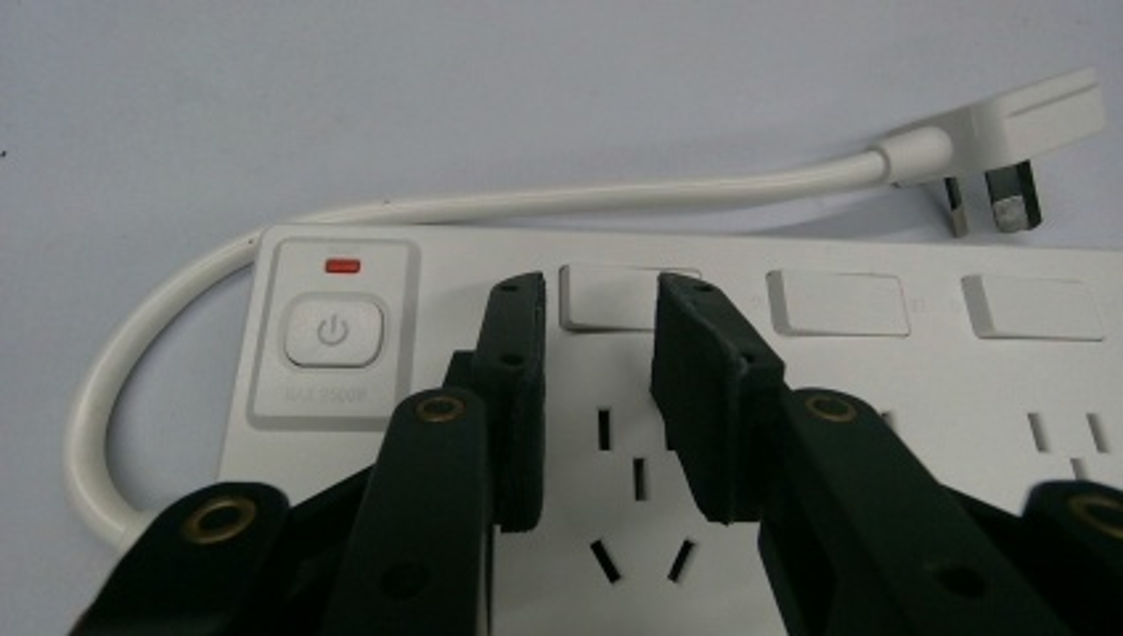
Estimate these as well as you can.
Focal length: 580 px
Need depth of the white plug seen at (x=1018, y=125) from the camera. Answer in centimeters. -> 13 cm
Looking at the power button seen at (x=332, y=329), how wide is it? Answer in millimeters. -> 18 mm
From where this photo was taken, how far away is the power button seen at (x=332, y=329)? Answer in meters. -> 0.11 m
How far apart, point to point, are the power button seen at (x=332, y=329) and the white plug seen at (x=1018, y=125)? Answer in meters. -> 0.16 m
